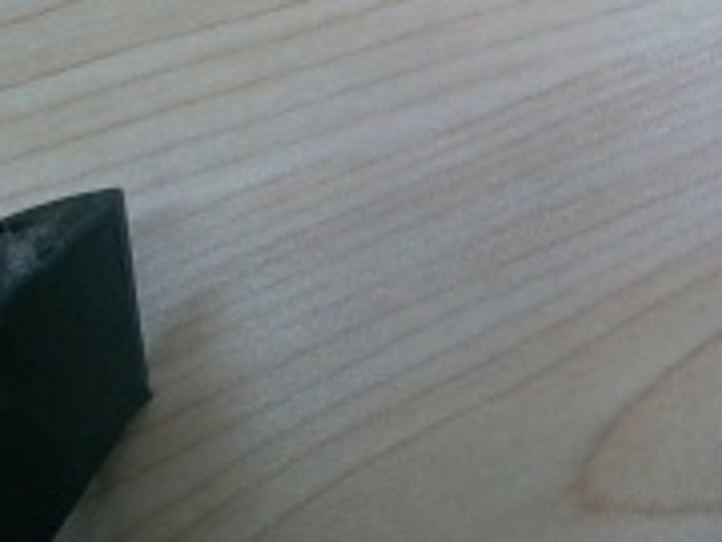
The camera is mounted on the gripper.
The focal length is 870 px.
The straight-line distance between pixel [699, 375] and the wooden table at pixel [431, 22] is 57 millimetres.
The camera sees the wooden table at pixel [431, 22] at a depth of 115 millimetres.
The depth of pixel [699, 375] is 94 millimetres.
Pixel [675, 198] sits 102 millimetres from the camera.
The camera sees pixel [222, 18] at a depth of 119 millimetres.
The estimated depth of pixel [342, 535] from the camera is 94 millimetres.
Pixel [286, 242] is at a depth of 106 millimetres.
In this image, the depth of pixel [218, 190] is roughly 110 millimetres.
